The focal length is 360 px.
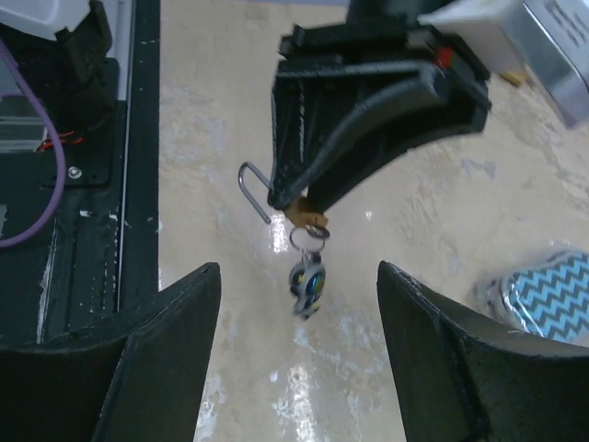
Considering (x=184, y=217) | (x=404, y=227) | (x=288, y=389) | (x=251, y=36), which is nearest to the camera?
(x=288, y=389)

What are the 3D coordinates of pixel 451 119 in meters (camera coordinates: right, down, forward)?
(0.079, -0.057, 0.190)

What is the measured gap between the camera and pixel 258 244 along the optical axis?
0.411 metres

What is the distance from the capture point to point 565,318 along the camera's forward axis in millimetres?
370

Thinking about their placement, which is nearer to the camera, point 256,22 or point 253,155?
point 253,155

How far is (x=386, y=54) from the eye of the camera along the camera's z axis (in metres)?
0.168

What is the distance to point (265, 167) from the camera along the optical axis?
458 millimetres

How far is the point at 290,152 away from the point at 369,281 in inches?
9.42

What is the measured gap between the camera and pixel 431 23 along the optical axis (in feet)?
0.487

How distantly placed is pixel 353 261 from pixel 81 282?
0.288 m

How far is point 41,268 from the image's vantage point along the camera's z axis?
354 mm

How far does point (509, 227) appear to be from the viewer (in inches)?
18.91

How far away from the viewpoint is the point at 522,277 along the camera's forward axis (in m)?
0.385

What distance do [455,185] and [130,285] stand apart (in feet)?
1.392

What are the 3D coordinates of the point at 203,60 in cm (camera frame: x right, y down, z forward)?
(-14.2, -24.1, 52.2)

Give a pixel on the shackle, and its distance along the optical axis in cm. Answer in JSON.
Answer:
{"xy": [250, 189], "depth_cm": 44.1}

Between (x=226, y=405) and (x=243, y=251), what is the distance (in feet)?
0.508

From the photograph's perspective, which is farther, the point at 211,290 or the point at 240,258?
the point at 240,258
